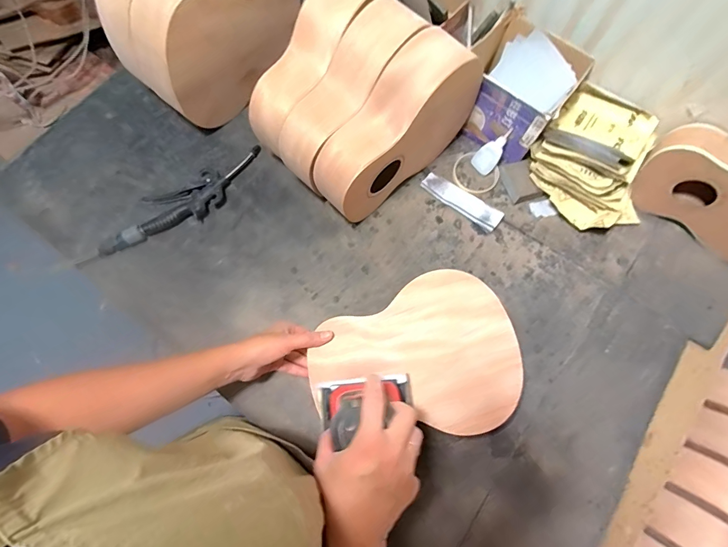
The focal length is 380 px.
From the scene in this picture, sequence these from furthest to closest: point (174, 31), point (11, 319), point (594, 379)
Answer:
point (11, 319), point (594, 379), point (174, 31)

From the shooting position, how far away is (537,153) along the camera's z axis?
660mm

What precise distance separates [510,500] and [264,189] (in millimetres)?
644

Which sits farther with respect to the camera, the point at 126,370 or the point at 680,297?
the point at 680,297

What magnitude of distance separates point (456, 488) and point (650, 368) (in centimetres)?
36.3

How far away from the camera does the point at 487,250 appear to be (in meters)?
0.668

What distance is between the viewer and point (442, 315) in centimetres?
55.2

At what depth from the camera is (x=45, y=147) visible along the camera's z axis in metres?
0.698

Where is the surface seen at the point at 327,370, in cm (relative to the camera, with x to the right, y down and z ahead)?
(-5.2, 13.7, 53.7)

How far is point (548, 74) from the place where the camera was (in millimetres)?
672

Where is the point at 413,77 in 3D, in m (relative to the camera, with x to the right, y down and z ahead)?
(0.067, -0.265, 0.514)

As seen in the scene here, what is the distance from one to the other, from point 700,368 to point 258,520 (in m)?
0.711

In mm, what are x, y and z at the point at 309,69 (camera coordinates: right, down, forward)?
(-80, -301, 562)

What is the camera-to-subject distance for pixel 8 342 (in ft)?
5.191

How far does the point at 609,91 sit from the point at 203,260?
75.4cm

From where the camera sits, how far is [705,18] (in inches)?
20.02

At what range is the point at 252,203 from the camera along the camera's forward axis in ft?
2.260

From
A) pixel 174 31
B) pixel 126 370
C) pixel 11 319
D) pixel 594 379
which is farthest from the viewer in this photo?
pixel 11 319

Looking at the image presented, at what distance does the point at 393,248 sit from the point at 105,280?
481mm

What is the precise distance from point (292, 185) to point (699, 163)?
0.657 m

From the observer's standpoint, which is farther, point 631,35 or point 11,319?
point 11,319

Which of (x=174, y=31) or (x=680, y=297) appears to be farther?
(x=680, y=297)

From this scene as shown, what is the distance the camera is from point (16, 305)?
5.119 ft
